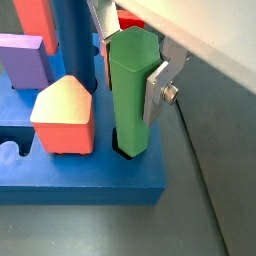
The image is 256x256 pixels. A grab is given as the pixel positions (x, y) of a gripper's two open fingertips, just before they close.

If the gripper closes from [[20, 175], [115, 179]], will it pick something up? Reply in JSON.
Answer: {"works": false, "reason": "misses"}

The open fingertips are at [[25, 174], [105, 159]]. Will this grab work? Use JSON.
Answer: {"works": false, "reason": "slips"}

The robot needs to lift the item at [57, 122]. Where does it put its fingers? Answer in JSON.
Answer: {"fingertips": [[29, 138], [100, 111]]}

